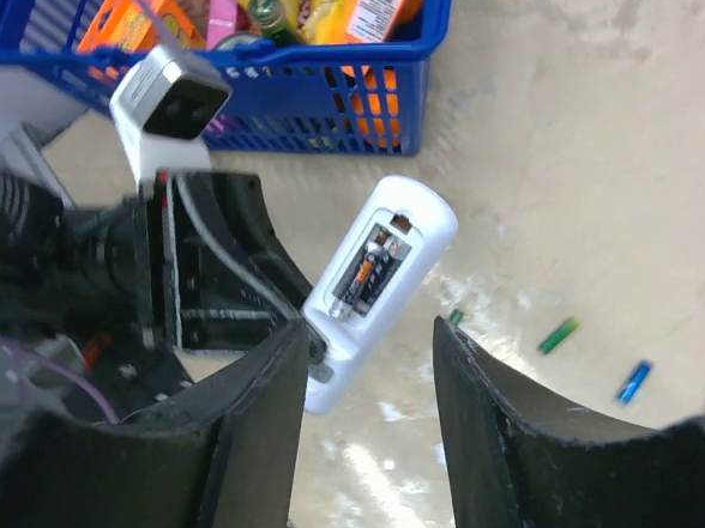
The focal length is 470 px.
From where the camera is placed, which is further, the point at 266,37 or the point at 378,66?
the point at 266,37

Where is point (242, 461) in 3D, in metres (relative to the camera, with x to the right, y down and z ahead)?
(-0.017, 0.031, 0.073)

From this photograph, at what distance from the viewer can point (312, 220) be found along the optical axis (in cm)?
52.5

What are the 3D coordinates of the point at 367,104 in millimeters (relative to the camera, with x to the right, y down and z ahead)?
(13, -138, 409)

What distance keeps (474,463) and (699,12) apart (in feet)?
2.05

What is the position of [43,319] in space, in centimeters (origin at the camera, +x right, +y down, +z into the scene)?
(-22.7, 4.1, 35.3)

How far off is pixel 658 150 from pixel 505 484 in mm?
515

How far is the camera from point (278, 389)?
10.0 cm

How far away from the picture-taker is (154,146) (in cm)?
26.0

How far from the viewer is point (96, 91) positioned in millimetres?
449

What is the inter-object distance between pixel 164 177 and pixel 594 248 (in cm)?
39.2

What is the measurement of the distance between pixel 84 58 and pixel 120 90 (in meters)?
0.17

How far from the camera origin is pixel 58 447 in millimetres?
37

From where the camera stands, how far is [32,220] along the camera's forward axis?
0.26 m

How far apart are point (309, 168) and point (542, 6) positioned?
1.080ft

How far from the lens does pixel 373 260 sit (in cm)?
23.1

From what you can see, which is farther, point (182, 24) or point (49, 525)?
point (182, 24)

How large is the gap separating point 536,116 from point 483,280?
0.631 feet

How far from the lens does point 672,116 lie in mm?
470

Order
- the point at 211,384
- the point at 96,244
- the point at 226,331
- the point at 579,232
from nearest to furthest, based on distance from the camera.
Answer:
the point at 211,384, the point at 226,331, the point at 96,244, the point at 579,232

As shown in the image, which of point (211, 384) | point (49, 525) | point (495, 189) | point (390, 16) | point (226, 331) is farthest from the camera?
point (495, 189)

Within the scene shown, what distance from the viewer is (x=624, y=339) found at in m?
0.42
